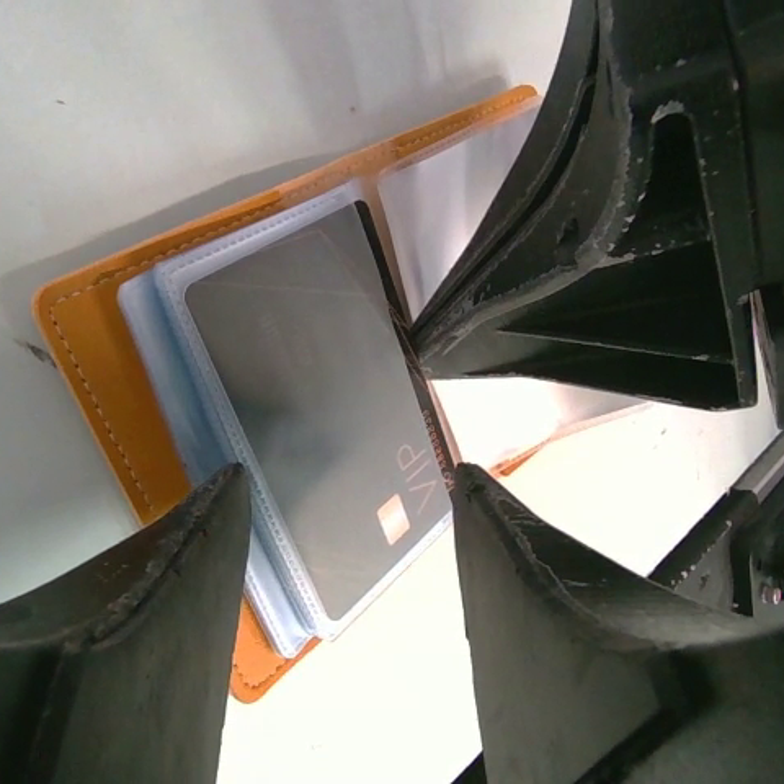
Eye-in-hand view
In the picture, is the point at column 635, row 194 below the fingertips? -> no
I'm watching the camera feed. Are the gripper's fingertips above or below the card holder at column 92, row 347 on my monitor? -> below
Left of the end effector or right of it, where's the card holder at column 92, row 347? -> left
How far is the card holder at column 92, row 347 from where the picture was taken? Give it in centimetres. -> 13.3
